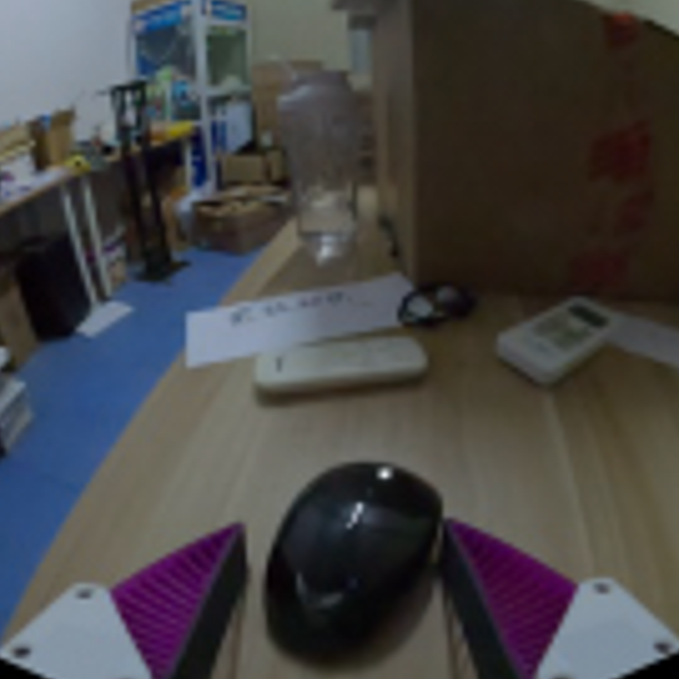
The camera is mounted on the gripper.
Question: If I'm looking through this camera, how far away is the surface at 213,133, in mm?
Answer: It's 2879 mm away.

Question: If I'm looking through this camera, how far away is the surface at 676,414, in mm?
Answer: It's 255 mm away.

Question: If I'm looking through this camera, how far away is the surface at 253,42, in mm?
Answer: It's 3191 mm away.

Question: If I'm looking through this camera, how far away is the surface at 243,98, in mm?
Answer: It's 3117 mm away.

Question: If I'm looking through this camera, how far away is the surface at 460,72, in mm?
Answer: It's 309 mm away.

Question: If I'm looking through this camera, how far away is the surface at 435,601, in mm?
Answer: It's 172 mm away.

